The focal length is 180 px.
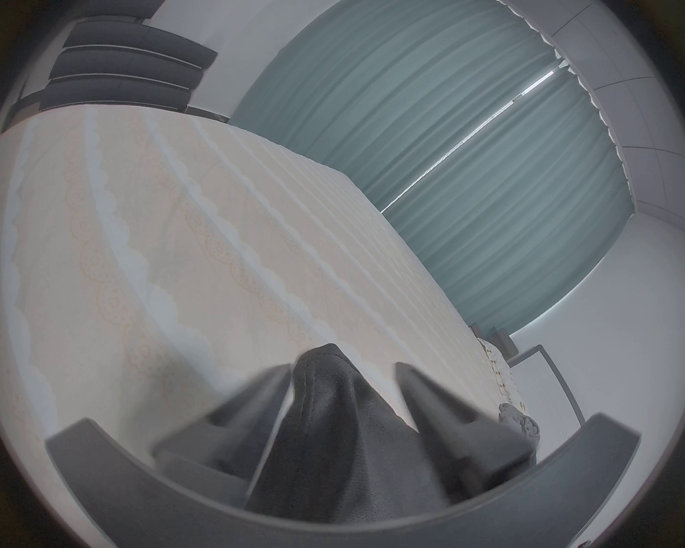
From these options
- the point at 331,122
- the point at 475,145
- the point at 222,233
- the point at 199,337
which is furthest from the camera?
the point at 331,122

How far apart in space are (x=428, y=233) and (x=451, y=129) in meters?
0.760

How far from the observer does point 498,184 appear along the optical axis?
3.202 ft

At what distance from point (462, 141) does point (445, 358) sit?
1.384 meters

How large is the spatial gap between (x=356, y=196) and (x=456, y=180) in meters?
0.837

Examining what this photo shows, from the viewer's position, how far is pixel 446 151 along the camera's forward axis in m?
1.009

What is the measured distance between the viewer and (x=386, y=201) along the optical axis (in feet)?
4.086

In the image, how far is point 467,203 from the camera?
3.588 feet

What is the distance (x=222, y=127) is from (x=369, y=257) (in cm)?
36.2

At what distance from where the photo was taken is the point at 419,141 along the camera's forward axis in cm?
103.7

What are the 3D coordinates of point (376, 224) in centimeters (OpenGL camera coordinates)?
(12.8, 18.2, -66.6)

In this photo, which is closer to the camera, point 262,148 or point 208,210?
point 208,210

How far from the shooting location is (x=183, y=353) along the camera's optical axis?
0.222 feet

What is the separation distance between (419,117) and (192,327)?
1.543m

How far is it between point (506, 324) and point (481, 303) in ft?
1.441

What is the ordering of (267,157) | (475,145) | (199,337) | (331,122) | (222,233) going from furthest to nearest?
(331,122)
(475,145)
(267,157)
(222,233)
(199,337)

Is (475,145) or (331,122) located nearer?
(475,145)

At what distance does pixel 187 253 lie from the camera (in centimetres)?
9.7

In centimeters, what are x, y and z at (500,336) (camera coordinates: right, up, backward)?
(151.5, -59.9, -138.9)

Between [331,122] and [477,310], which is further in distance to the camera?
[477,310]

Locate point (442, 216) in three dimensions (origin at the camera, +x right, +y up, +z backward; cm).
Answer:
(70.9, 40.5, -117.8)

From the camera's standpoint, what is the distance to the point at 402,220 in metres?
1.261

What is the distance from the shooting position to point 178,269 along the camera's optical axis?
88mm
